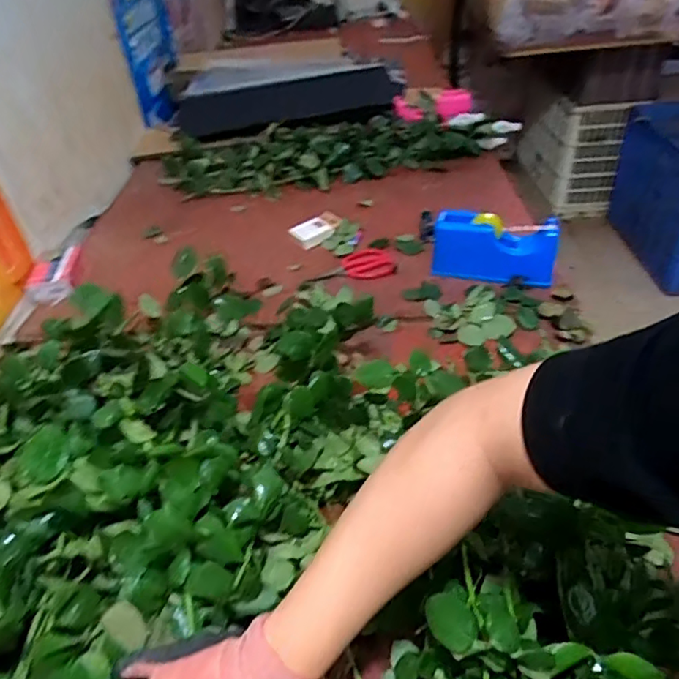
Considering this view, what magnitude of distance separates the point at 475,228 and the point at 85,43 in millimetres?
1138

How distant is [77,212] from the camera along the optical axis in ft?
4.30

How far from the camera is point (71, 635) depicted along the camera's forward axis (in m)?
0.48

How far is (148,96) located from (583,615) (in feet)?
6.42

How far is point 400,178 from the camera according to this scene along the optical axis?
4.823 ft

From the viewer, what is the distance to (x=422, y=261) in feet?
3.53

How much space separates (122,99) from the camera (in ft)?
5.51

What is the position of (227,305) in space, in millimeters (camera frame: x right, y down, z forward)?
(-179, -55, 915)

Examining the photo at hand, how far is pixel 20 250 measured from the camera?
106.1 cm

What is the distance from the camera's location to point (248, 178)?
1511 millimetres

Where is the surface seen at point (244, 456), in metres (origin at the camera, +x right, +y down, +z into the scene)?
(-0.113, 0.139, 0.674)

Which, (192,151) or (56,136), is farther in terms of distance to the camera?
(192,151)

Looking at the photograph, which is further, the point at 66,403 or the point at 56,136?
the point at 56,136

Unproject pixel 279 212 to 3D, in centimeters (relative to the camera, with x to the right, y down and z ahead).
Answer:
(-13.6, -28.9, 129.8)

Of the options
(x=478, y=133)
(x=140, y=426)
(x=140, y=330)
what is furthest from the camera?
(x=478, y=133)

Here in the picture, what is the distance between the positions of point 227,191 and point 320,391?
839 millimetres

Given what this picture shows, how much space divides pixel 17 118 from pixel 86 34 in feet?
1.55

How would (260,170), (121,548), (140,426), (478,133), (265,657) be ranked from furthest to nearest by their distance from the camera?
(478,133)
(260,170)
(140,426)
(121,548)
(265,657)

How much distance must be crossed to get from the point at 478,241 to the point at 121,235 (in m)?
0.79

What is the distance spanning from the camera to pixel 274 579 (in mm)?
541

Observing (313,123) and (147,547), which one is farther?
(313,123)

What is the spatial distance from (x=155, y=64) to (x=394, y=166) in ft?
3.53

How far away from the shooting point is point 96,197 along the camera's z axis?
1.38 meters
